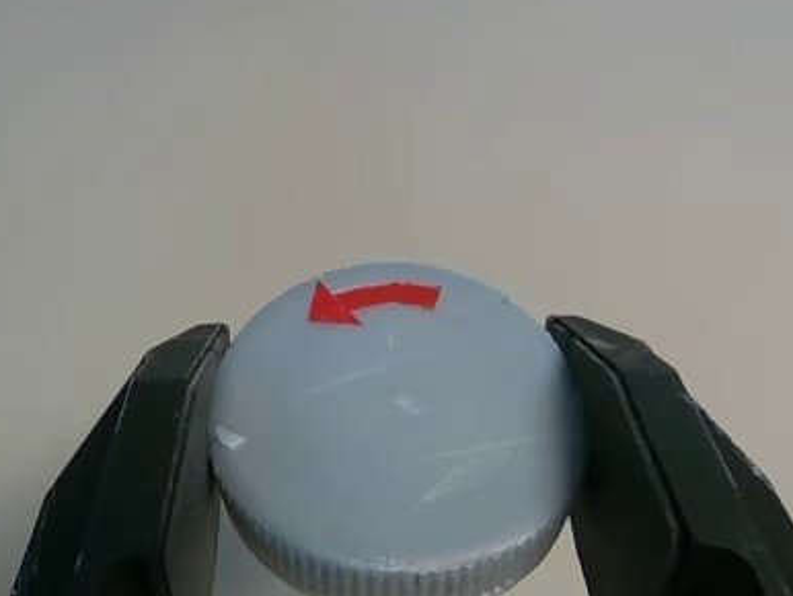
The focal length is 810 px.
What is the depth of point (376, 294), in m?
0.121
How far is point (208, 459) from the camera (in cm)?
10.7
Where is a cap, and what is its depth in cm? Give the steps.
Location: (399, 436)
Endpoints: (214, 440), (578, 440)
Size in the image = 578 − 214 = 364 px
Real size ≈ 4.8 cm
Depth = focal length × real size / size in the image = 810 × 4.8 / 364 = 10.7 cm
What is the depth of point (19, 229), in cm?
31.3
